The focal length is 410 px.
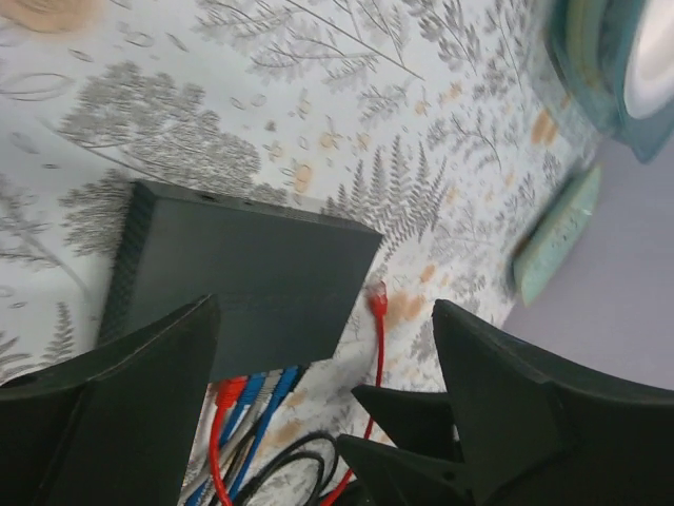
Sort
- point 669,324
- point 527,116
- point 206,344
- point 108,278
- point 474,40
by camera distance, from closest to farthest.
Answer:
point 206,344, point 108,278, point 474,40, point 527,116, point 669,324

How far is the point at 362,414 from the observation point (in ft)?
1.454

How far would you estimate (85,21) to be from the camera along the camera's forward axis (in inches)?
5.61

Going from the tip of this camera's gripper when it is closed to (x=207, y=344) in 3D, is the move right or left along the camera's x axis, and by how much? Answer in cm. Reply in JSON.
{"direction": "left", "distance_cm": 3.8}

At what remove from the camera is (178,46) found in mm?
166

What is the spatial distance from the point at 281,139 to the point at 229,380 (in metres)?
0.146

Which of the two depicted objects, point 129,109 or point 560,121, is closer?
point 129,109

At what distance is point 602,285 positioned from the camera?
2.089ft

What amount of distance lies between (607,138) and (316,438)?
2.093 ft

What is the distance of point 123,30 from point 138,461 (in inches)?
5.78

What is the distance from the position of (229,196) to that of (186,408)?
121mm

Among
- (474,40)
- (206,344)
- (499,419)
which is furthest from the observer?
(474,40)

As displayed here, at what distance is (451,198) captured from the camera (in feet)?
1.233

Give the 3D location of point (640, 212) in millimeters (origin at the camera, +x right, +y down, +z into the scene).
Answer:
(473, -67, 617)

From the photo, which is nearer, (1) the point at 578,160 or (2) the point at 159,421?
(2) the point at 159,421

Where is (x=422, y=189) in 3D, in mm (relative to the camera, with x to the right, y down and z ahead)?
(77, -55, 336)

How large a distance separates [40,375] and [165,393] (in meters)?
0.029

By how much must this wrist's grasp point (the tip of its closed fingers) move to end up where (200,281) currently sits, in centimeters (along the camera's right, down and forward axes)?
(-5.8, -0.6, 4.3)

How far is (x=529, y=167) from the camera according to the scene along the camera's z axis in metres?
0.470

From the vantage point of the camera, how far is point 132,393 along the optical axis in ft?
0.272

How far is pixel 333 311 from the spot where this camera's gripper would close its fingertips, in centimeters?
12.8

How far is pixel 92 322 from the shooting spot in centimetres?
19.0

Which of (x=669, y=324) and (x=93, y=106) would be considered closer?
(x=93, y=106)

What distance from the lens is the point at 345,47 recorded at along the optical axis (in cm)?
22.3

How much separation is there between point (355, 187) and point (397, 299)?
0.148 m

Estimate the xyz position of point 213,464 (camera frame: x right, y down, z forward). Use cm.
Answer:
(-7.7, 13.8, 27.2)

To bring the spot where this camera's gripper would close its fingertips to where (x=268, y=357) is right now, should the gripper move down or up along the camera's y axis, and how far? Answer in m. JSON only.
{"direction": "down", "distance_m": 0.043}
